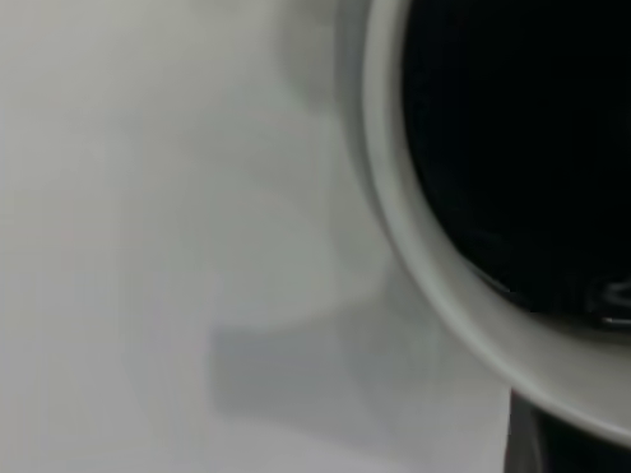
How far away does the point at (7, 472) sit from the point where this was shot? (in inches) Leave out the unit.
8.3
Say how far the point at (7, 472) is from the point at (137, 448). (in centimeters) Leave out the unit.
3.9
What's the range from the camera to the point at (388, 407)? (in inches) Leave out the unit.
7.6
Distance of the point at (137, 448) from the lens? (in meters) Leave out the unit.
0.204
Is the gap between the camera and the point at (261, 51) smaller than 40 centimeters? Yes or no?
Yes.
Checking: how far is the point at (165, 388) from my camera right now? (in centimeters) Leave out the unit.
19.8
